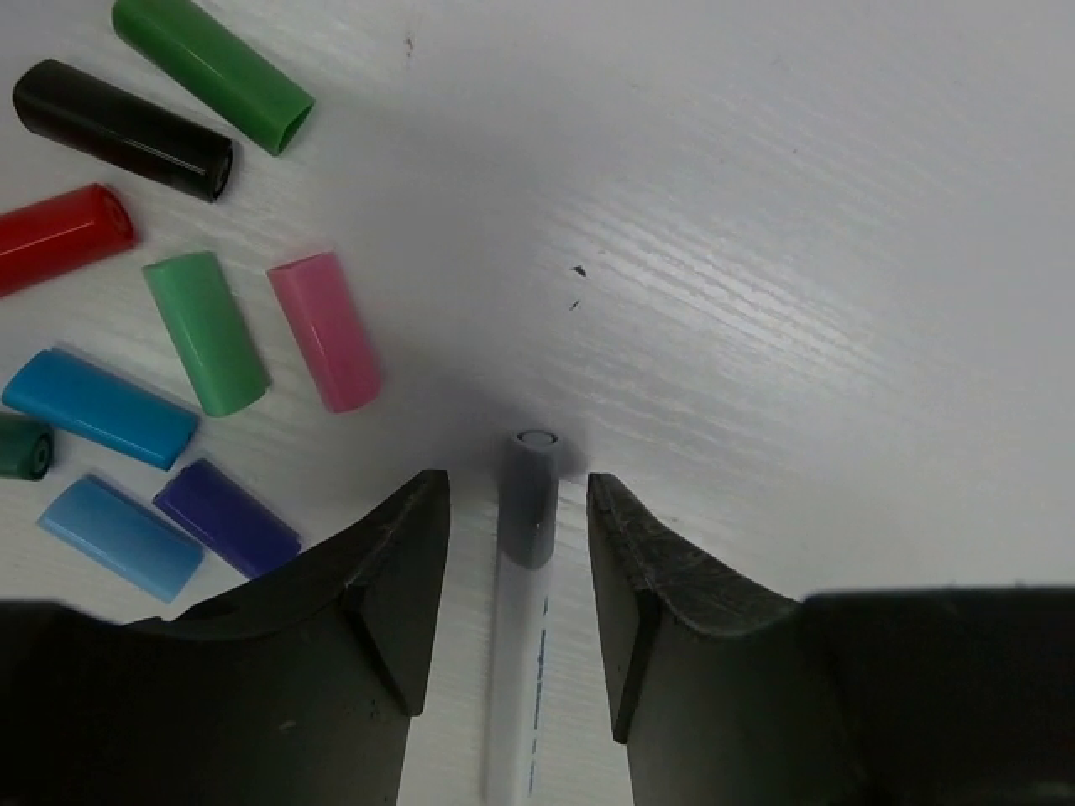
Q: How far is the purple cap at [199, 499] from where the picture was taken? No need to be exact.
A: ~14cm
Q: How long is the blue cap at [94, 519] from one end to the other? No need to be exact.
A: ~3cm
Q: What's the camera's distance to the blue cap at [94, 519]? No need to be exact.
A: ~13cm
